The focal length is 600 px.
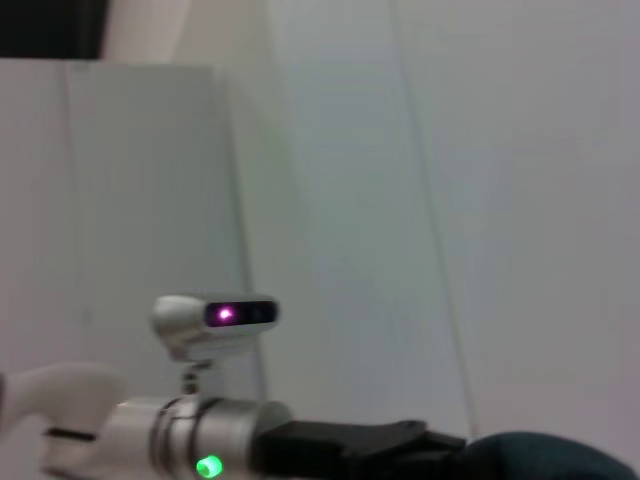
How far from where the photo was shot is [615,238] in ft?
1.607

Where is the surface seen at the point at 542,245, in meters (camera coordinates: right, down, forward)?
(0.197, 0.003, 0.556)

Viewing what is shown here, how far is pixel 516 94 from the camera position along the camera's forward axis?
57.0cm

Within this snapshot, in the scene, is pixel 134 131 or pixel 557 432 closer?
pixel 557 432

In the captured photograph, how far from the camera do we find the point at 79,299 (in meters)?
1.330

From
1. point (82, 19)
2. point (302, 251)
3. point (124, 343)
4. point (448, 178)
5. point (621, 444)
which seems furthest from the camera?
point (82, 19)

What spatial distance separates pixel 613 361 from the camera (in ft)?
1.643

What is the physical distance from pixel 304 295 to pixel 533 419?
508mm

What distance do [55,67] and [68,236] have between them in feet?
1.434

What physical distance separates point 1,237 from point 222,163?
1.679 feet

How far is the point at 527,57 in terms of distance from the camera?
0.556 meters

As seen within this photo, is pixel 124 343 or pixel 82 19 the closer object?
pixel 124 343

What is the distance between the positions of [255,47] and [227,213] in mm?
454

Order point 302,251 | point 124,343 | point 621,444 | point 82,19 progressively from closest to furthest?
1. point 621,444
2. point 302,251
3. point 124,343
4. point 82,19

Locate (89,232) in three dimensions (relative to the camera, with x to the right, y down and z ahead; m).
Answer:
(-0.535, -0.023, 1.375)

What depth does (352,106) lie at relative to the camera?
2.743ft

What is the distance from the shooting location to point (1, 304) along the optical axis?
1.269m

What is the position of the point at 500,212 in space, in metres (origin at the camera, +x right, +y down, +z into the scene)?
(0.172, -0.030, 0.600)

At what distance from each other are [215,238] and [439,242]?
872mm

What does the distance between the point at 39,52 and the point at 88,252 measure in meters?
3.598

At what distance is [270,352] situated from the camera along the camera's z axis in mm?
1208

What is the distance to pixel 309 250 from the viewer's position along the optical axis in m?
0.993

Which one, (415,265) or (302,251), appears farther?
(302,251)
